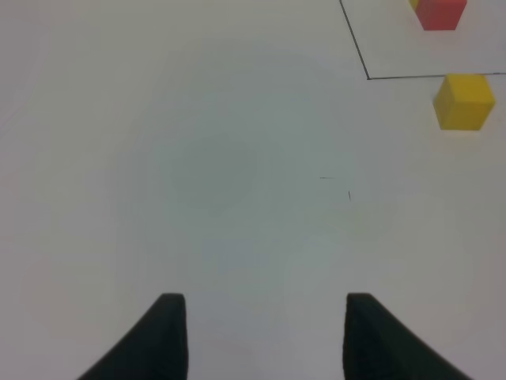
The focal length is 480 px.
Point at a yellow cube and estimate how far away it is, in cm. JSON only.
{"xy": [464, 101], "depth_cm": 38.6}
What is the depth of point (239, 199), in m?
0.35
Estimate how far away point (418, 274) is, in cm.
31.4
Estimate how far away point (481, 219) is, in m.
0.34
